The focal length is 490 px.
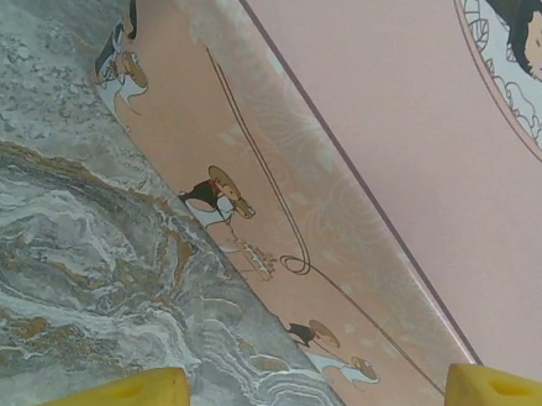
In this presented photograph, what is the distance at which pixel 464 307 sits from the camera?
0.115 meters

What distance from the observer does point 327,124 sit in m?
0.100

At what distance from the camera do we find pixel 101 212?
0.517ft

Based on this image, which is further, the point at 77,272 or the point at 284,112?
the point at 77,272

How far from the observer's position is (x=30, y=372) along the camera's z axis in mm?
141

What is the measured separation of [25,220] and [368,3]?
0.113 metres

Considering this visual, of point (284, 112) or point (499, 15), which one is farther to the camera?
point (499, 15)

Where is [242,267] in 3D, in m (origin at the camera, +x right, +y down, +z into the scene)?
(-0.010, 0.023, 0.172)

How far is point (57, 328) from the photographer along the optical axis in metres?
0.146

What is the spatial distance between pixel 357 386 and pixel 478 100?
109 millimetres

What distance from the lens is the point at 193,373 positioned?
165mm

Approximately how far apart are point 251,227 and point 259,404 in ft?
0.236

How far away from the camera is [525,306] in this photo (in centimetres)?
12.9

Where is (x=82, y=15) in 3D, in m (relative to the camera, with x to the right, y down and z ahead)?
(-0.062, -0.061, 0.163)

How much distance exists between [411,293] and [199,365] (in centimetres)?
8.7

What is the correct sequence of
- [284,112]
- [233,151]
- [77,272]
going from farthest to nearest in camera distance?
[77,272] > [233,151] > [284,112]

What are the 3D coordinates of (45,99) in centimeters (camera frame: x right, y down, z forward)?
(-6.9, -3.2, 15.4)

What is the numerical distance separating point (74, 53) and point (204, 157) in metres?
0.060

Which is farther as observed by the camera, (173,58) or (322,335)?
(322,335)

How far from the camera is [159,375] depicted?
8.6 cm

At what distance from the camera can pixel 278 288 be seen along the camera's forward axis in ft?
0.534

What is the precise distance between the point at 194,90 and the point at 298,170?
34 millimetres

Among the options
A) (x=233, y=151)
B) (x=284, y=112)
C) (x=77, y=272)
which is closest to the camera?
(x=284, y=112)
